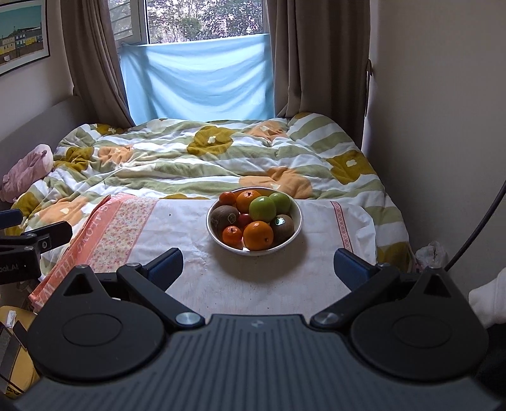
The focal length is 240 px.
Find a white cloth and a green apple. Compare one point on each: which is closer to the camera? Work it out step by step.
White cloth: pixel (294, 280), depth ≈ 40.3 cm
Green apple: pixel (262, 207), depth ≈ 46.7 cm
Comparison: 40.3 < 46.7
Closer to the camera: white cloth
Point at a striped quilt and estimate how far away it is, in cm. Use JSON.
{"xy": [304, 156], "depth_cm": 103.7}
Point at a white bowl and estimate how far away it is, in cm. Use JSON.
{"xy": [296, 214], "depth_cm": 50.4}
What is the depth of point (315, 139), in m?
1.210
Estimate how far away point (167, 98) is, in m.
1.624
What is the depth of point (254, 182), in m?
0.936
